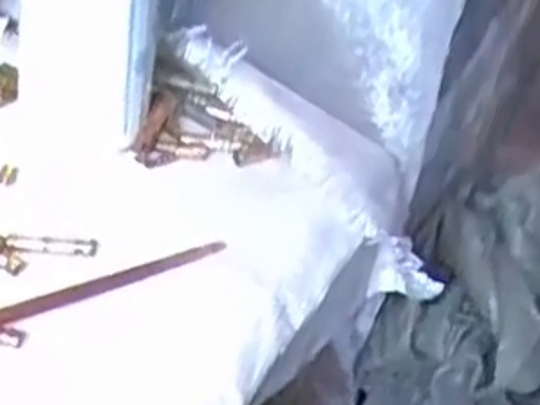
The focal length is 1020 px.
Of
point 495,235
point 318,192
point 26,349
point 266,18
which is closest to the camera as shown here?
point 26,349

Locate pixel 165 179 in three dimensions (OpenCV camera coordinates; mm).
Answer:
(-58, -13, 566)

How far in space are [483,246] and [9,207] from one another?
1.296ft

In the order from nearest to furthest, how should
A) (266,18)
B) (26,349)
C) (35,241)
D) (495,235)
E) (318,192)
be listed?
(26,349) < (35,241) < (318,192) < (266,18) < (495,235)

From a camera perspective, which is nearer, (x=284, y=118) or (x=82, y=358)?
(x=82, y=358)

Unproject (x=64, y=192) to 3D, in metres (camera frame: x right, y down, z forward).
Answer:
(-0.111, -0.005, 0.548)

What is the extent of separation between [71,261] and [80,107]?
103mm

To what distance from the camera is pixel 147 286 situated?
50.0 cm

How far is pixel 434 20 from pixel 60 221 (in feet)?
0.774

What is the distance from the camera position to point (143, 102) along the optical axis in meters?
0.575

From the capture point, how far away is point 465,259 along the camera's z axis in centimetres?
80.9

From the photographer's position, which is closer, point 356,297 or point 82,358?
point 82,358

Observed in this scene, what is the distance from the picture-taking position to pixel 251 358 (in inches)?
19.06

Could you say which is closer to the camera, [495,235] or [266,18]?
[266,18]

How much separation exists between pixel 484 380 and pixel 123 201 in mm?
315

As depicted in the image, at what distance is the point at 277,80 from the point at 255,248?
0.143 metres

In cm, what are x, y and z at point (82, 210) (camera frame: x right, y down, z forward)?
(-9.9, 0.4, 53.6)

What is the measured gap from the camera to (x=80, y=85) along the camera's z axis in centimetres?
57.3

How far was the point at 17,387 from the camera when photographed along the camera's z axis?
0.456 meters

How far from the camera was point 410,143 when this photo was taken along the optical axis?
25.11 inches

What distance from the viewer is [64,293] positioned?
492 mm

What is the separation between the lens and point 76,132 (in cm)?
57.2

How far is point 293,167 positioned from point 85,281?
144 millimetres
